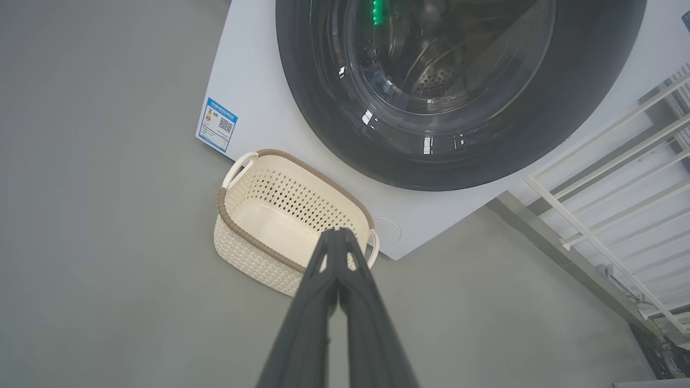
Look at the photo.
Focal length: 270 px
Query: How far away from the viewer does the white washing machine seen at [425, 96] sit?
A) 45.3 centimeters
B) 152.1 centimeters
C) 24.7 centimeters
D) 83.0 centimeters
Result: A
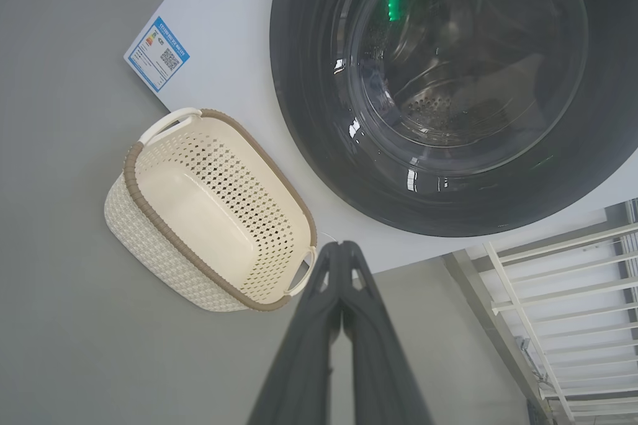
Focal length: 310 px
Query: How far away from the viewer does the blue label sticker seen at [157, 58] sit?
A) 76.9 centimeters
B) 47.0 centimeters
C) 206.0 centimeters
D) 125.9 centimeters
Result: B
